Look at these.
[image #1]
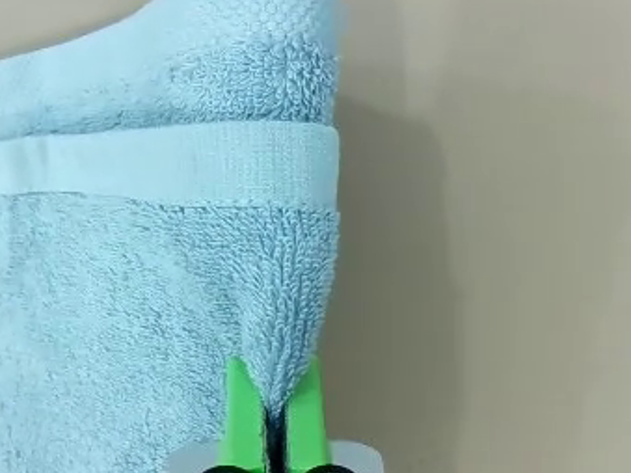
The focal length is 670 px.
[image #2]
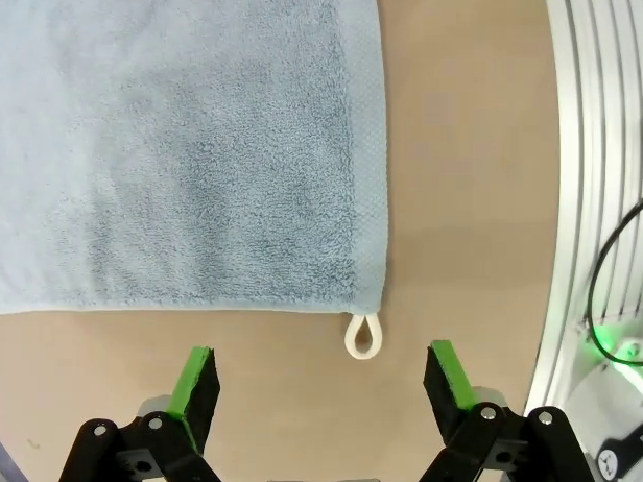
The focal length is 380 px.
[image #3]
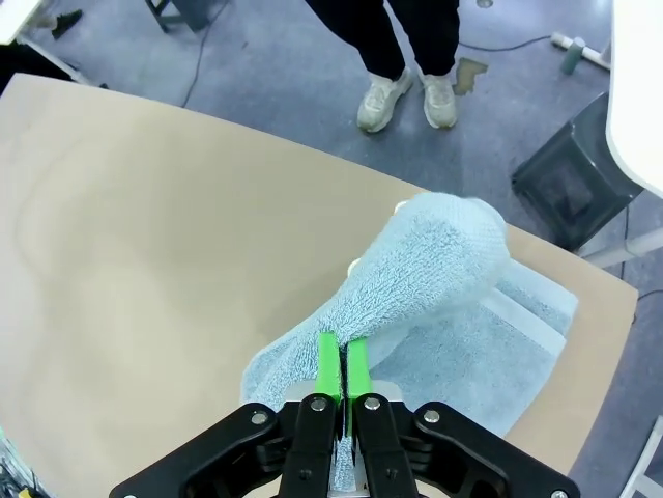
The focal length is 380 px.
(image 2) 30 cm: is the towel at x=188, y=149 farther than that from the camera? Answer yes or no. No
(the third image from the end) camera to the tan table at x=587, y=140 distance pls 20.1 cm
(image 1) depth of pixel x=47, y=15 22.7 cm
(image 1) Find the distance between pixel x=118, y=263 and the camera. 18.1 cm
